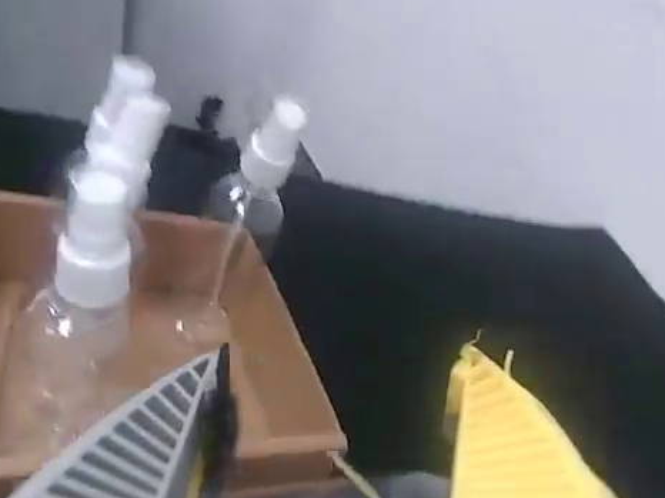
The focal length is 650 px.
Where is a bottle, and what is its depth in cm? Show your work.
Position in the image: (67, 337)
Endpoints: (26, 307), (128, 330)
Apparent span = √((128 − 26)² + (330 − 307)²) = 105 px
Physical span ≈ 3.7 cm
Distance = focal length × physical span / apparent span = 650 × 3.7 / 105 = 22.9 cm
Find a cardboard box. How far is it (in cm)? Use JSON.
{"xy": [0, 244], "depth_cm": 32.5}
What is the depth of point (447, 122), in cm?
83.7
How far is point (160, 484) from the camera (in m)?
0.09
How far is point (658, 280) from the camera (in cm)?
64.7
